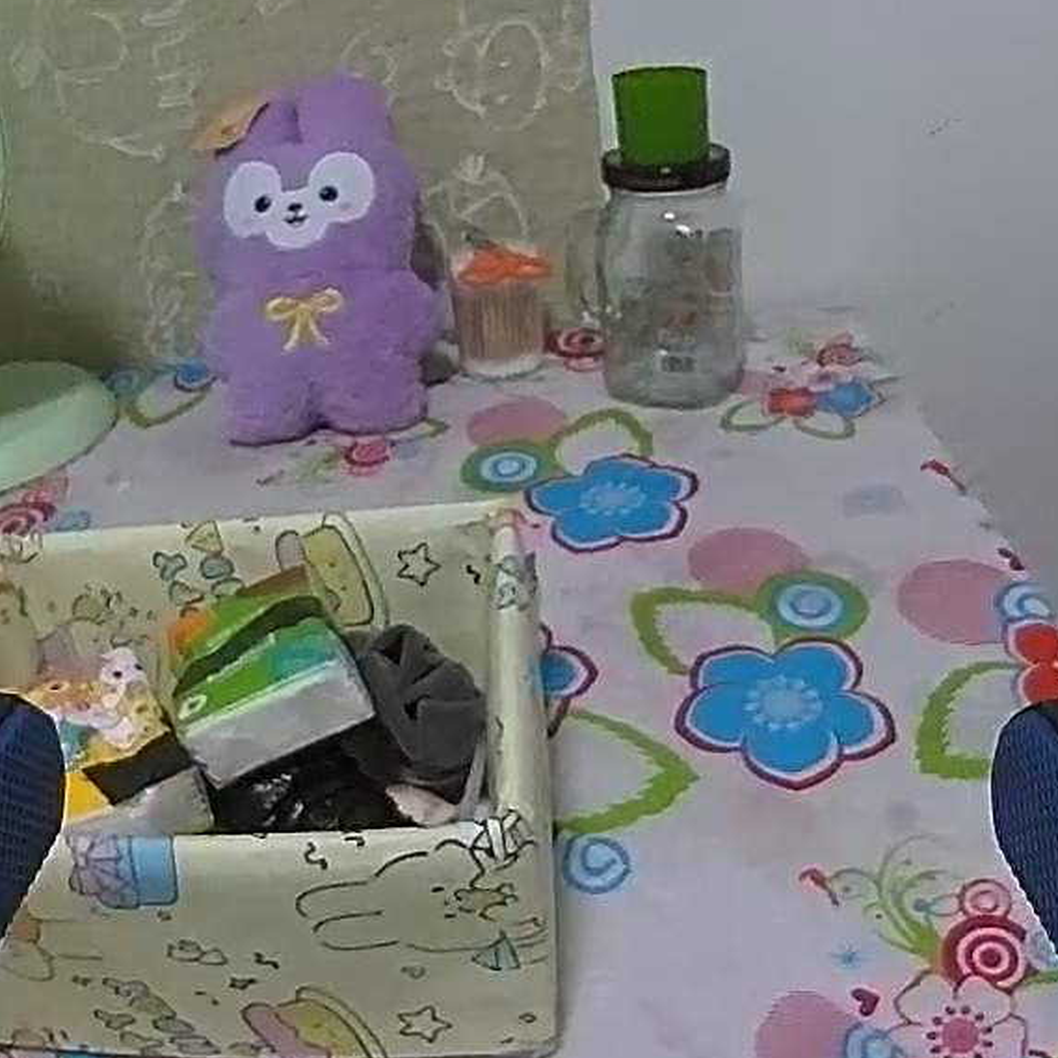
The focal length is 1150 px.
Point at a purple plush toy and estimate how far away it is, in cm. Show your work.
Pixel: (322, 328)
Endpoints: (203, 267), (409, 249)
Span in pixels = √((409 - 203)² + (267 - 249)²) = 207 px
Actual span ≈ 12.4 cm
Depth = focal length × actual span / span in pixels = 1150 × 12.4 / 207 = 68.9 cm
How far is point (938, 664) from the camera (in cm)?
41.6
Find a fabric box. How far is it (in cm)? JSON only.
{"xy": [395, 941], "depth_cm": 24.8}
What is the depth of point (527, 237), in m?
0.757
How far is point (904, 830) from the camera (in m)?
0.342
